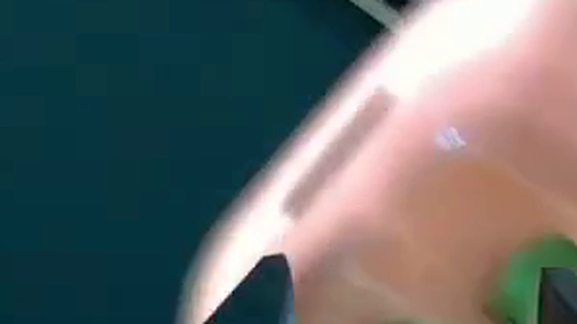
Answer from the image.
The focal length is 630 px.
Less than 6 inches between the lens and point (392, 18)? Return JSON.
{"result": false}
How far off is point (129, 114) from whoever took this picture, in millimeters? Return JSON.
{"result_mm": 259}
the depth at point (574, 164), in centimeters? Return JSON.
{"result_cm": 22.8}
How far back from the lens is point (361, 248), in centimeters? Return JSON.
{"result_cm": 23.2}
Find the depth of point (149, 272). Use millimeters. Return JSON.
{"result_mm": 237}
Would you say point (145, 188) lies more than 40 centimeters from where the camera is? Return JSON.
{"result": false}
